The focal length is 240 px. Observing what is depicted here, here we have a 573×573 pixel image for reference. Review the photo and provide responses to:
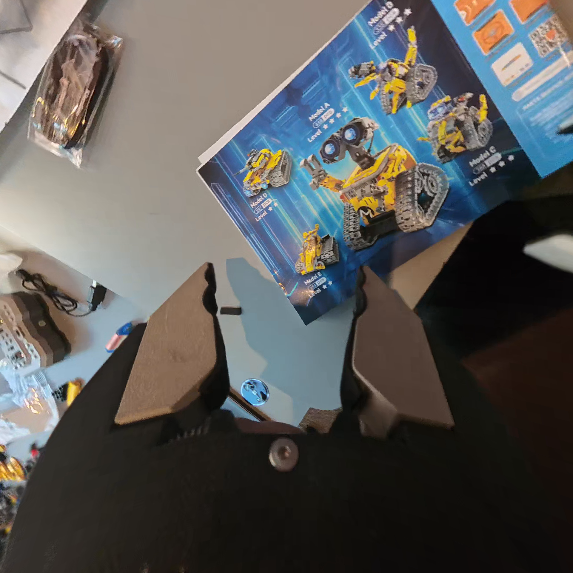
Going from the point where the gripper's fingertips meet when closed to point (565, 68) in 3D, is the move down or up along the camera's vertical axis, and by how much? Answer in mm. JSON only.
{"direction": "up", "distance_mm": 87}

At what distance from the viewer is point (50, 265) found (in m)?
0.305

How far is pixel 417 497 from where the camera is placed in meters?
0.044

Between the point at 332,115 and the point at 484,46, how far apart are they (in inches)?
2.99

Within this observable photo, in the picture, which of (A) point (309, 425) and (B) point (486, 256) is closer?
(B) point (486, 256)

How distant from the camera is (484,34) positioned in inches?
4.60

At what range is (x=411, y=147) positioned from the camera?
13.5 centimetres

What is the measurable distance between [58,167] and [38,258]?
0.193 metres

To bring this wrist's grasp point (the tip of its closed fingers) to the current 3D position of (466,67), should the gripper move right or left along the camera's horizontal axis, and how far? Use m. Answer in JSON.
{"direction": "right", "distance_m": 0.092}

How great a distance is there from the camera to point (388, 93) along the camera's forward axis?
0.132 metres

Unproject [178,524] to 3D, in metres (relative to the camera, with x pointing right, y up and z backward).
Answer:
(-0.018, -0.041, -0.041)

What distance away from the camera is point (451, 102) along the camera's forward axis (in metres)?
0.127

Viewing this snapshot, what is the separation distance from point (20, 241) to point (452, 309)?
19.15 inches

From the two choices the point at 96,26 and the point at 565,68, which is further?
the point at 96,26

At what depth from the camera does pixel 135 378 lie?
6.9 centimetres

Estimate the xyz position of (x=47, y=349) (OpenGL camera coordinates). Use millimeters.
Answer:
(-297, -78, -298)

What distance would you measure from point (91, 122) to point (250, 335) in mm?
189

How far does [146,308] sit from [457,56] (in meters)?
0.252

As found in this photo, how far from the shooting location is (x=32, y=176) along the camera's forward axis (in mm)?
191

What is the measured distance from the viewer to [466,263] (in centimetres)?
17.1

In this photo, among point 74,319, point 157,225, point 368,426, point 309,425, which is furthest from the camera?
point 74,319

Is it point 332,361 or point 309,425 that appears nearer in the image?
point 332,361

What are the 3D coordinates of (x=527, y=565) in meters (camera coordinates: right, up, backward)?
(0.040, -0.046, -0.040)

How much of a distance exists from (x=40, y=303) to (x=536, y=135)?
0.496 metres

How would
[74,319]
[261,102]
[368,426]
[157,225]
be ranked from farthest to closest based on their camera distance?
[74,319]
[157,225]
[261,102]
[368,426]

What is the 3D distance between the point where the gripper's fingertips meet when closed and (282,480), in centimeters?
11.8

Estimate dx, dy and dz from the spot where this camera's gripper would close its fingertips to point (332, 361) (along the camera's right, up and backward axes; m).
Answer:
(0.033, -0.069, -0.021)
